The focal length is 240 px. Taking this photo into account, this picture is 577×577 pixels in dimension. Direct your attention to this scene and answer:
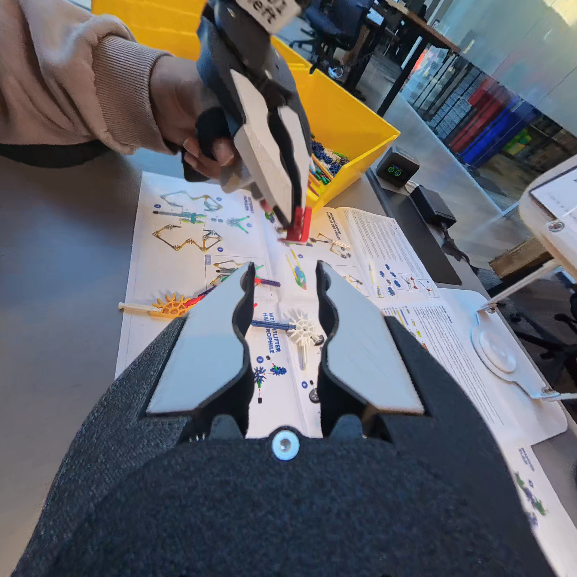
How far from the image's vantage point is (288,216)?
0.16m

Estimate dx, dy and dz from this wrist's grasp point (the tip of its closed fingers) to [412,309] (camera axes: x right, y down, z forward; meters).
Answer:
(0.180, 0.046, 0.200)

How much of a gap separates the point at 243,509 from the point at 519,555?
0.05 meters

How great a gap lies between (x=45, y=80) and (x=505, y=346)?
2.038 ft

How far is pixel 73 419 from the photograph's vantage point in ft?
0.53

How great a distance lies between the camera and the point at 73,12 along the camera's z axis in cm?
19.3

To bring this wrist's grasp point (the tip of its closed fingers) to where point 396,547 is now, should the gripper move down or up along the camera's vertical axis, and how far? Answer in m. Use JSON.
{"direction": "down", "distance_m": 0.056}

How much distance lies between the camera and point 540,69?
3089mm

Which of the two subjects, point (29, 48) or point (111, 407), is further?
point (29, 48)

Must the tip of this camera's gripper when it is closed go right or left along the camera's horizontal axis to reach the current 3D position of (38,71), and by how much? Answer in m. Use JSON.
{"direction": "left", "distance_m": 0.206}

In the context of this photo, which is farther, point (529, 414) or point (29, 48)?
point (529, 414)

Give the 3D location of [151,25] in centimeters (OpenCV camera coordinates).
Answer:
(-22.9, -44.0, 40.6)

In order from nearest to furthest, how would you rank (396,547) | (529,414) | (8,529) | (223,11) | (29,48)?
(396,547) → (8,529) → (223,11) → (29,48) → (529,414)

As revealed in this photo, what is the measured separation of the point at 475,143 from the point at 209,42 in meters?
5.33

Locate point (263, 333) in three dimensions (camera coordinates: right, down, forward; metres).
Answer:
(-0.026, 0.045, 0.247)

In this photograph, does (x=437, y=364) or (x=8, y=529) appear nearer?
(x=437, y=364)

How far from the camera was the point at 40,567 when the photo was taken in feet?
0.13

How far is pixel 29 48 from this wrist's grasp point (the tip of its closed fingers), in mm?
273

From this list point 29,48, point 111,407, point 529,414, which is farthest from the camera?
point 529,414

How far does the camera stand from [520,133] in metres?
3.69

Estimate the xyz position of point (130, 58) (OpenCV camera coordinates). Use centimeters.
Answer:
(-12.7, -18.6, 19.5)

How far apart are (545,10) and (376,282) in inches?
213.74

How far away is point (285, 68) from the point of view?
0.20m

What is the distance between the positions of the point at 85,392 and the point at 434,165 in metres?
4.18

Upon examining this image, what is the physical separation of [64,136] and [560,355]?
90.68 inches

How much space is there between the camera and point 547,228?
27.4 centimetres

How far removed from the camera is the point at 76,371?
0.17 m
